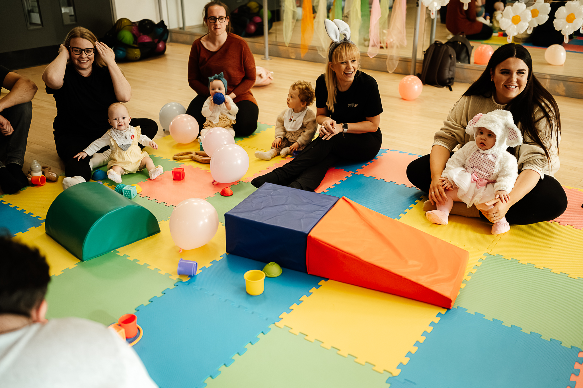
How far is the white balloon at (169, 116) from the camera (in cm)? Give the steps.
Endpoints: (182, 105), (161, 126)
Physical size ≈ 27.3 cm
Size in the image = √((182 - 161)² + (126 - 105)²) = 30 px
Focal length ≈ 460 px
Depth = focal length × physical size / size in the image = 460 × 27.3 / 30 = 418.6 cm
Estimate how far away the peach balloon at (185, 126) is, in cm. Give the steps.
Endpoints: (169, 128), (199, 128)
Physical size ≈ 25.2 cm
Size in the image = 199 - 169 = 30 px
Depth = focal length × physical size / size in the image = 460 × 25.2 / 30 = 386.4 cm
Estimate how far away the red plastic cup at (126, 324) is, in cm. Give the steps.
Endpoints: (127, 313), (127, 338)
Physical size ≈ 10.2 cm
Size in the image = 338 - 313 = 25 px
Depth = focal length × physical size / size in the image = 460 × 10.2 / 25 = 187.7 cm
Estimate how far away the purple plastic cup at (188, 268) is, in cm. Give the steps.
Endpoints: (177, 267), (197, 267)
Physical size ≈ 9.7 cm
Size in the image = 197 - 177 = 20 px
Depth = focal length × physical size / size in the image = 460 × 9.7 / 20 = 223.1 cm
